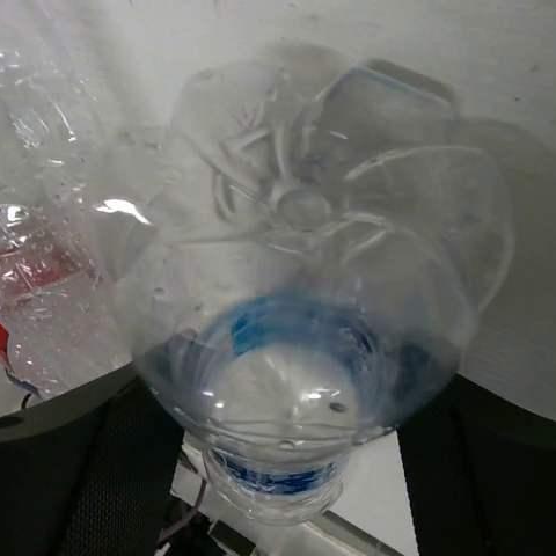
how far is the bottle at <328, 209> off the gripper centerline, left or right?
Right 1.0 cm
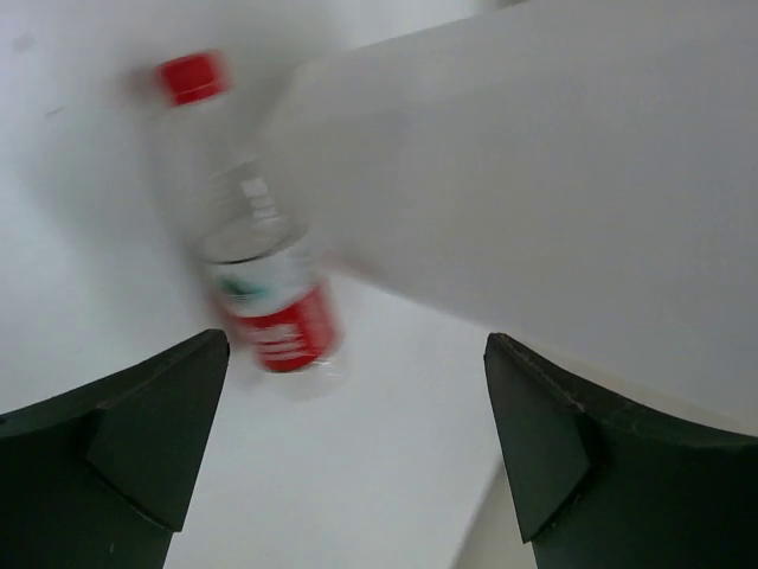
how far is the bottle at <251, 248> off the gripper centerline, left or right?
Left 6.2 cm
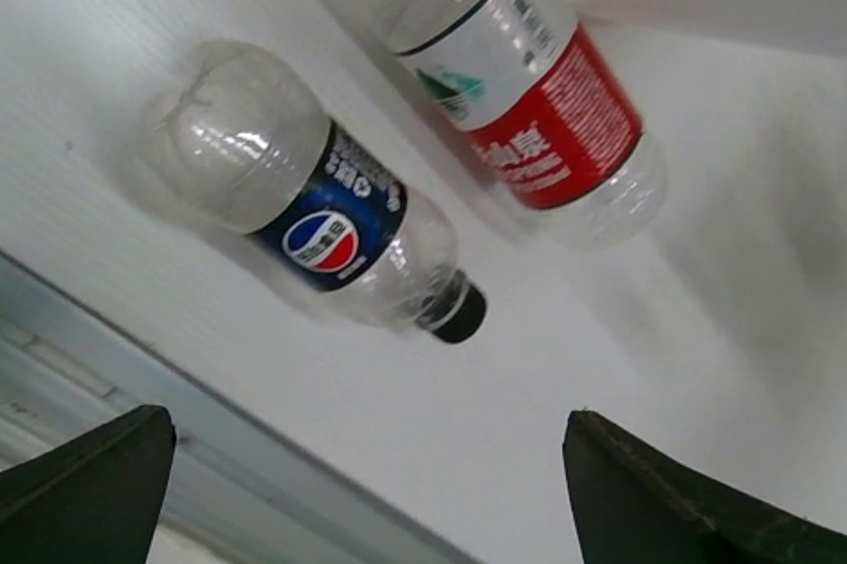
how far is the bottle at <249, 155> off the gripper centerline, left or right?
Left 4.2 cm
